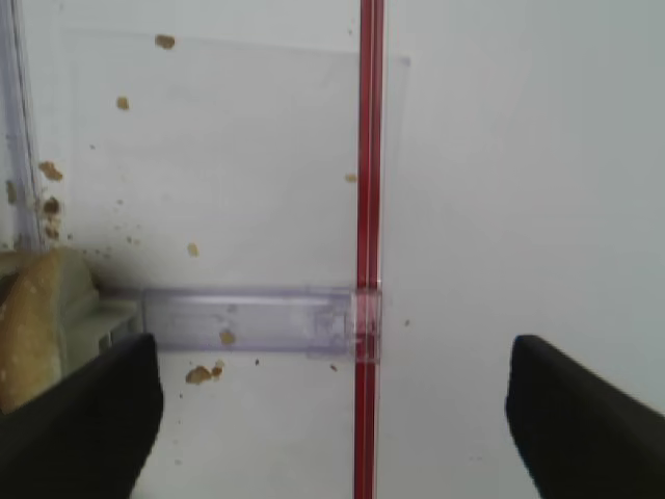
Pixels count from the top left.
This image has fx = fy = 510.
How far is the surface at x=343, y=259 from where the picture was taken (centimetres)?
24.7

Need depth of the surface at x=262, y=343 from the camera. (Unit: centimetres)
25.8

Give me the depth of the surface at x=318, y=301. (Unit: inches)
9.9

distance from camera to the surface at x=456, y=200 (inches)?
9.4

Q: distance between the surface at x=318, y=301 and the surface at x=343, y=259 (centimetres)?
2.5

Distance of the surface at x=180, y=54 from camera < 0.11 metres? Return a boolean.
false

